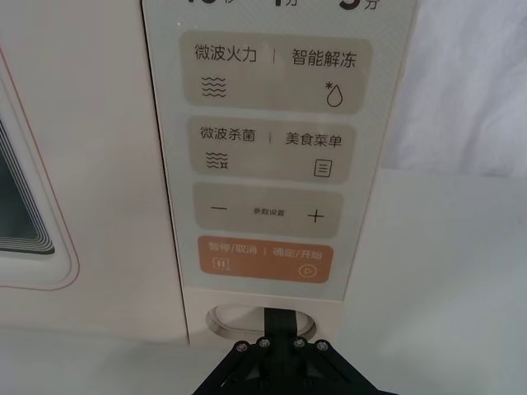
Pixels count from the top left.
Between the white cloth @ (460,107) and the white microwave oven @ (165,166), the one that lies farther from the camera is the white cloth.
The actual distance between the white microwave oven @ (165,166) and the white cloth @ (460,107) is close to 46.9 cm.
